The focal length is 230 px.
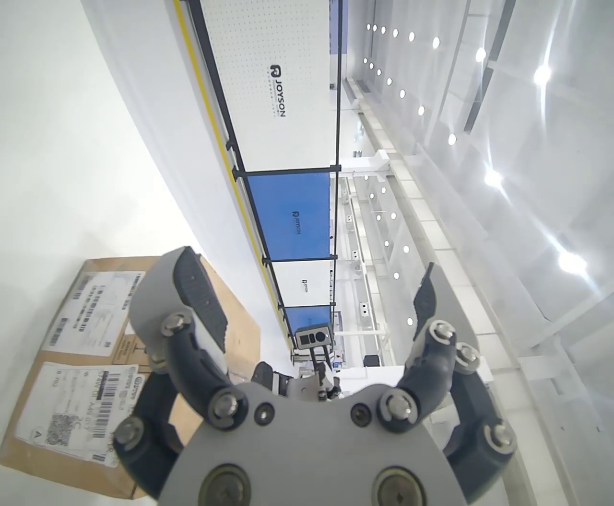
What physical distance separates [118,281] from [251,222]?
9.598 feet

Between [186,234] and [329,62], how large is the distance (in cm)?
209.7

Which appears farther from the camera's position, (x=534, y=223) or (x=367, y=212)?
(x=367, y=212)

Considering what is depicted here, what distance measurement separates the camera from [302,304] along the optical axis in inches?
178.58

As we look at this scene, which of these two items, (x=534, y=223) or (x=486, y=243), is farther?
(x=486, y=243)

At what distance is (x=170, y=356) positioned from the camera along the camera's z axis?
0.070 metres

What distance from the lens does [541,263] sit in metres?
3.869

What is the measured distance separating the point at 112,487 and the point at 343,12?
99.65 inches

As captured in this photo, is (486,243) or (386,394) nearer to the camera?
(386,394)

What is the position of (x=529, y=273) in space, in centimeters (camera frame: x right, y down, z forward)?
(409.2, 38.2, 411.5)

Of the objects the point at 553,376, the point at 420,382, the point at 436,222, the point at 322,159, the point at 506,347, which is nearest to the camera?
the point at 420,382

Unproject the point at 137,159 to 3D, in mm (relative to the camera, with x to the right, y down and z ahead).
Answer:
(-307, -166, 388)

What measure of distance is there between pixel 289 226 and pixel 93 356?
117.38 inches

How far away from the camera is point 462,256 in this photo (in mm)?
5646

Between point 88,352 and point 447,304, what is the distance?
32.9cm

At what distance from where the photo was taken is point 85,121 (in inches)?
11.49

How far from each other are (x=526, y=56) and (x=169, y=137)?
5675mm

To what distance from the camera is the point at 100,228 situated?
1.040 ft

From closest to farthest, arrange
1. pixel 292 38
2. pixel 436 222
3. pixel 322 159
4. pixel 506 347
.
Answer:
pixel 292 38 → pixel 322 159 → pixel 506 347 → pixel 436 222

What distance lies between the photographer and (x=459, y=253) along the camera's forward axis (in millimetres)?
5714

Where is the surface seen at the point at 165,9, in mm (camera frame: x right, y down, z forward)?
(-962, -1589, 1335)

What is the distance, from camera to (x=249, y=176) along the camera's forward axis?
8.587 ft

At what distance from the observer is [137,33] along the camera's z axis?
113.9 cm
